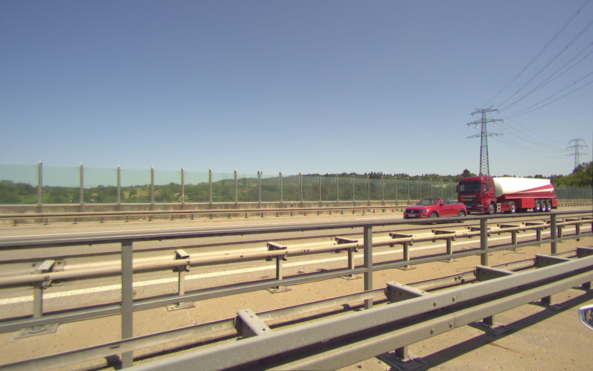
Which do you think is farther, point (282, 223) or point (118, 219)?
point (118, 219)

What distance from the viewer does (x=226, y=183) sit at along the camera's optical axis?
56156 mm

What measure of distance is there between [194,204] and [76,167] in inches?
293

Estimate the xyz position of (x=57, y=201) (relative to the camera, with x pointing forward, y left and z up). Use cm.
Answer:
(1836, 1455, -80)

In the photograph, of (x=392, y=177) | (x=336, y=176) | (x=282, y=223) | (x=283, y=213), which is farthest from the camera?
(x=392, y=177)

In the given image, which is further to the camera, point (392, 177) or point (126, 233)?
point (392, 177)

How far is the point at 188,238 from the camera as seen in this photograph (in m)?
10.6

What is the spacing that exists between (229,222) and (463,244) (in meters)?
12.5

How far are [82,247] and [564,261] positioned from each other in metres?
12.0

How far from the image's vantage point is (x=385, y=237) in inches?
210

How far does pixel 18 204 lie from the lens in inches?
684

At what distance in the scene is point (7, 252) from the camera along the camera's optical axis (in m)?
8.17

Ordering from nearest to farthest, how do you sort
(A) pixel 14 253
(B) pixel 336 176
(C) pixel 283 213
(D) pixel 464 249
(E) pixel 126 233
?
(D) pixel 464 249, (A) pixel 14 253, (E) pixel 126 233, (C) pixel 283 213, (B) pixel 336 176

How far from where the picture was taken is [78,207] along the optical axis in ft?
61.7

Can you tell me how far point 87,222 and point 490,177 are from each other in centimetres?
3130

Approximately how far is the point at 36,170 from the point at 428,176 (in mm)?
36156

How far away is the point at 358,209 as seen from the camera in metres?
30.3

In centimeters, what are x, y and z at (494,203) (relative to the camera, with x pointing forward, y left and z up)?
(2750, -1773, -137)

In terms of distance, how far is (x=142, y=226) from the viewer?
1571 centimetres

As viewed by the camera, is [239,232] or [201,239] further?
[239,232]

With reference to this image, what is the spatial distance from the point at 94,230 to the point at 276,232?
8.60 m

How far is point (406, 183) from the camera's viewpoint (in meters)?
34.2

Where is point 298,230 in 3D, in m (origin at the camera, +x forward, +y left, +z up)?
(13.25, 0.01, -1.77)
